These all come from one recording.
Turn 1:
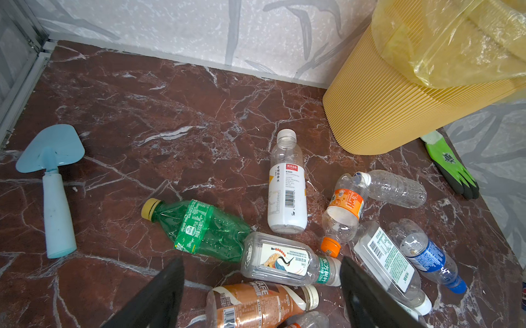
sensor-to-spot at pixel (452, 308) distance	38.4cm
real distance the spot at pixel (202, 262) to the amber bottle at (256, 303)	10.3cm
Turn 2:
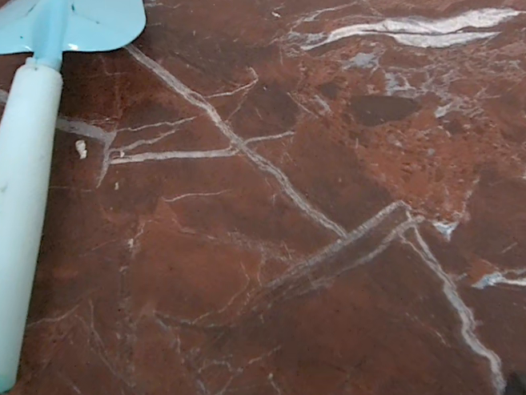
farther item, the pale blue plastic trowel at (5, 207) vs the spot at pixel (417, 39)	the spot at pixel (417, 39)
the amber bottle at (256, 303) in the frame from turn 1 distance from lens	23.6cm
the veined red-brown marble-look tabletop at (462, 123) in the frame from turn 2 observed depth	21.5cm
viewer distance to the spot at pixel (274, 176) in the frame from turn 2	20.5cm
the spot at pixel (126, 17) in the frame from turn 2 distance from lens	21.3cm
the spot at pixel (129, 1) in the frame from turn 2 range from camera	22.2cm
